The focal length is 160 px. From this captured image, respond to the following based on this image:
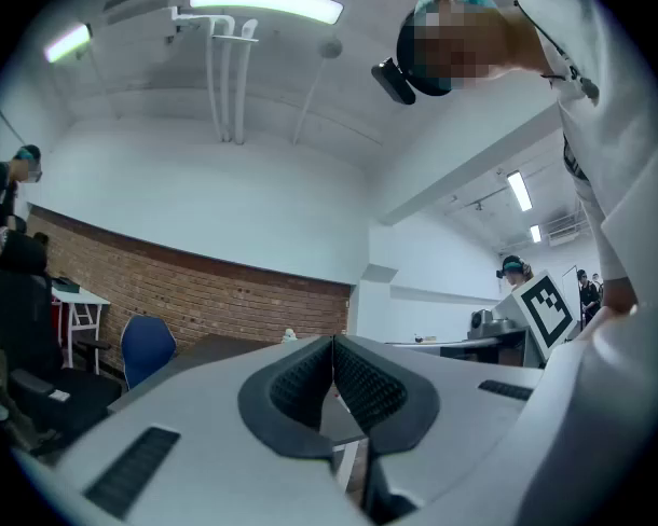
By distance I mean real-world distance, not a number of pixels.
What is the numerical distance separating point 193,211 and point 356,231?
186.1 cm

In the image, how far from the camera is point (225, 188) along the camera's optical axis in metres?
1.514

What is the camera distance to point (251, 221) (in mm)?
1572

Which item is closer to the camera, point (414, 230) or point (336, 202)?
point (336, 202)

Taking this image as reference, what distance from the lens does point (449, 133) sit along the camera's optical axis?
0.988 m

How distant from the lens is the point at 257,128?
1.769 meters

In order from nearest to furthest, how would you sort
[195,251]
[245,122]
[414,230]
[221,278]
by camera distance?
[195,251]
[221,278]
[245,122]
[414,230]

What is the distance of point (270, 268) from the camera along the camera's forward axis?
156.8cm

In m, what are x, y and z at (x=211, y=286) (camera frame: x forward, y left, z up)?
(1.443, 1.168, -0.243)

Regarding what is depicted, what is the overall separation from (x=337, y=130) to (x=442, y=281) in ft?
9.533

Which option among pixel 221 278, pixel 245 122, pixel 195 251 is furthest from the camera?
pixel 245 122

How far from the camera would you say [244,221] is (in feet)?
5.062

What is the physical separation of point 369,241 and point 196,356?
1.825m

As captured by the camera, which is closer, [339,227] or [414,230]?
[339,227]

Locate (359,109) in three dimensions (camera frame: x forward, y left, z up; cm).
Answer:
(158.8, -39.0, 196.8)

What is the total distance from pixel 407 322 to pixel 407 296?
0.387 m

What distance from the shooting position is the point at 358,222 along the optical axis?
6.781 ft

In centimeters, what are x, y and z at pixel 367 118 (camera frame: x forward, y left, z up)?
(169.1, -50.6, 192.5)

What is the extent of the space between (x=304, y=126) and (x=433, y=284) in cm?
302.4

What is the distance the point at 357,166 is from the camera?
2.323 meters

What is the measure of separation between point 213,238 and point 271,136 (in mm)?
1626

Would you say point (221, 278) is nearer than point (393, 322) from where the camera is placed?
Yes

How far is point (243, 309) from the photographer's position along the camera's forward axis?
1519 millimetres
